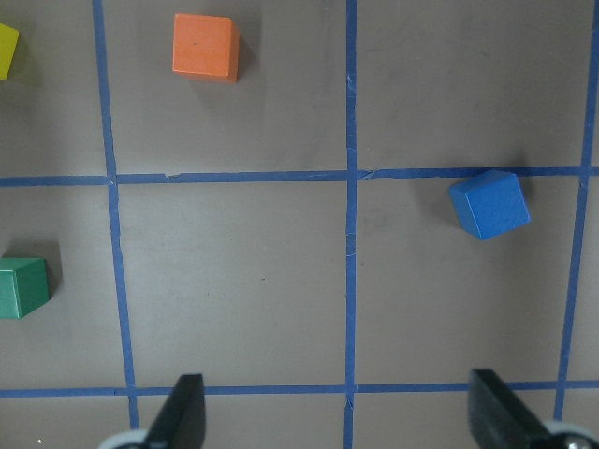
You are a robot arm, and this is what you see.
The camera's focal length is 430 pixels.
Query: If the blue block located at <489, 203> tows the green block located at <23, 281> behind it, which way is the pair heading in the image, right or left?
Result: right
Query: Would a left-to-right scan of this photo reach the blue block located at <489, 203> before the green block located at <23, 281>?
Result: no
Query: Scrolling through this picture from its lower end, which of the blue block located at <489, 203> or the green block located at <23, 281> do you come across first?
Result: the green block
